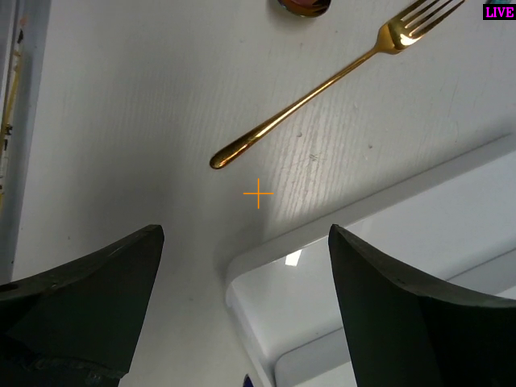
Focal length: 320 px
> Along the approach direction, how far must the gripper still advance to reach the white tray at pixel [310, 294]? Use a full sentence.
The remaining forward travel before the fingers are even with the white tray at pixel [310, 294] is 1.7 cm.
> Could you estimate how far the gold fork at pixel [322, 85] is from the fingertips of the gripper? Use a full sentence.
Measured at the fingertips, my distance to the gold fork at pixel [322, 85] is 14.1 cm.
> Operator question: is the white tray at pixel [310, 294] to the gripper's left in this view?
No
